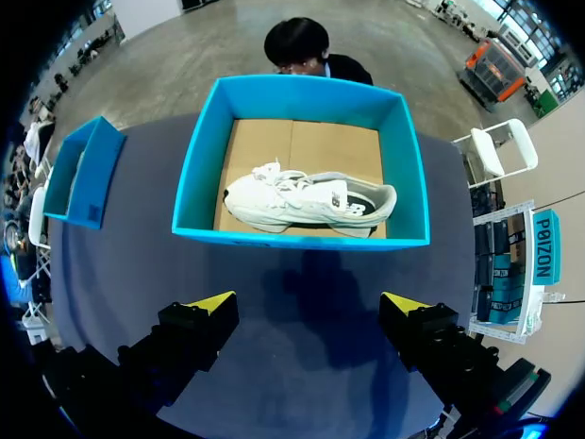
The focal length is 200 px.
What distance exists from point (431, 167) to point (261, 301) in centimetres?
52.5

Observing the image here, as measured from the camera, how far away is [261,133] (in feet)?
1.38

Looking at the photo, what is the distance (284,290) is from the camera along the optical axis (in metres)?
0.36

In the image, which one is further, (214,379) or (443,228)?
(443,228)

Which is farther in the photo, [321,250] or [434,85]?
[434,85]

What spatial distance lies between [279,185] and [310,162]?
13.8cm

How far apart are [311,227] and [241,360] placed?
31.7cm

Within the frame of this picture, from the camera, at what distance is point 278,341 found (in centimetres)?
33.9

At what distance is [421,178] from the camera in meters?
0.26

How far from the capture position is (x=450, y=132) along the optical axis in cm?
138.0

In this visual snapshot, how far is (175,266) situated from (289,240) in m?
0.29

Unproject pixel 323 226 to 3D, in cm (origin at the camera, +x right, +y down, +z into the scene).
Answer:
(5.9, 1.3, 37.9)

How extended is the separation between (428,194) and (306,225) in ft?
1.05

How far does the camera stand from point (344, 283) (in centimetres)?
36.4

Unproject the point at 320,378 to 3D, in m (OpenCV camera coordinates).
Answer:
(0.051, 0.337, 0.320)

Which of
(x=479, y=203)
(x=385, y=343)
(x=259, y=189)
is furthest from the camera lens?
(x=479, y=203)

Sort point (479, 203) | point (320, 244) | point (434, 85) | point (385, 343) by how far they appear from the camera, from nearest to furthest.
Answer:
1. point (320, 244)
2. point (385, 343)
3. point (479, 203)
4. point (434, 85)

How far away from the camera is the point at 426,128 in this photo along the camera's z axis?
4.481ft

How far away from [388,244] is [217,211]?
319 millimetres

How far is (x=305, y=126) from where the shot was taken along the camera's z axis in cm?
42.4

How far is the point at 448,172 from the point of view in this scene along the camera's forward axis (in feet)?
1.38

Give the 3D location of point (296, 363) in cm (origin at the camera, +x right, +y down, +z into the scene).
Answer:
(0.2, 29.4, 32.9)
